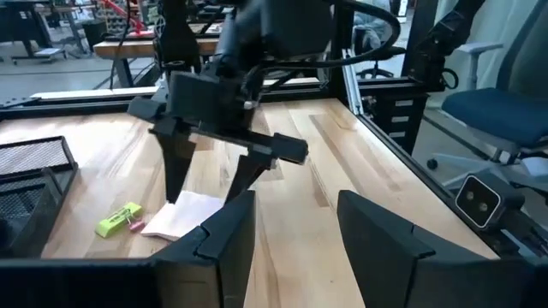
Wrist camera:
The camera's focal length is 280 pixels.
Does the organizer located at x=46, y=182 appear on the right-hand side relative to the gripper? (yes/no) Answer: No.
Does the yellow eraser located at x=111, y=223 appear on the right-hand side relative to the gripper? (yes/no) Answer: No.
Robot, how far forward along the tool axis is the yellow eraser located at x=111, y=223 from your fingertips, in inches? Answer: 6.5 in.
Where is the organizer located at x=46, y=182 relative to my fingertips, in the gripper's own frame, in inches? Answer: Left: 10.8 in, down: 3.2 in, forward: 7.4 in.
